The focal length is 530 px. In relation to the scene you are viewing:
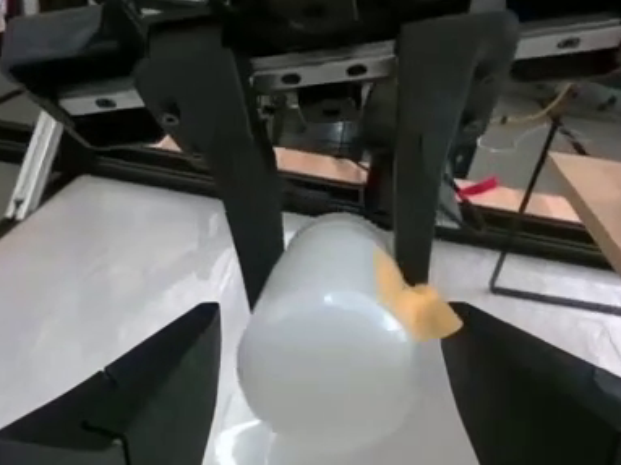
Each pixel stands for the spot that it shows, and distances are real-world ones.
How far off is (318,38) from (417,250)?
0.218ft

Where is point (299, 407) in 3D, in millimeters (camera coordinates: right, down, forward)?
(-2, 34, 102)

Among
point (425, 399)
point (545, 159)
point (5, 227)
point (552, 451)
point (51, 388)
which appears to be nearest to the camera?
point (552, 451)

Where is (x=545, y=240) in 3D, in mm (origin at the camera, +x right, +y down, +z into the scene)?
(263, 9, 595)

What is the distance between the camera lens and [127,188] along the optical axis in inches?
23.94

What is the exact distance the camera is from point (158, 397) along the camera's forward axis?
0.218 feet

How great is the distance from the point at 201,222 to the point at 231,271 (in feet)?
0.31

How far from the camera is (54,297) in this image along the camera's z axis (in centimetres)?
43.4

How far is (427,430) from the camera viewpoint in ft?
1.21

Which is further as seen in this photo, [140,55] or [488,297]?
[488,297]

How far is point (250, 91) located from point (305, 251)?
0.05 meters

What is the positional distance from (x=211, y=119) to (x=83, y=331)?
1.051 ft

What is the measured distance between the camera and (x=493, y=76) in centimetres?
14.3

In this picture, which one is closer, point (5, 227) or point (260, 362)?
point (260, 362)

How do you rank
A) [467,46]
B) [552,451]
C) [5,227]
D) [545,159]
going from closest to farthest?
[552,451] < [467,46] < [545,159] < [5,227]

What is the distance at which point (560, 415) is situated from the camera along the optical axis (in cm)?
6.9

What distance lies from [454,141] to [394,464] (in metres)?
0.26

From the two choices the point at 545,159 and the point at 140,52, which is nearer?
the point at 140,52

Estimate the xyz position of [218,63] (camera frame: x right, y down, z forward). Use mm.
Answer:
(-25, -45, 140)

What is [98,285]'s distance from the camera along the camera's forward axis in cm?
45.3

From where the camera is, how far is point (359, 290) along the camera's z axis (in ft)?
0.34

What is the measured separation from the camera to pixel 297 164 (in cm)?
68.5
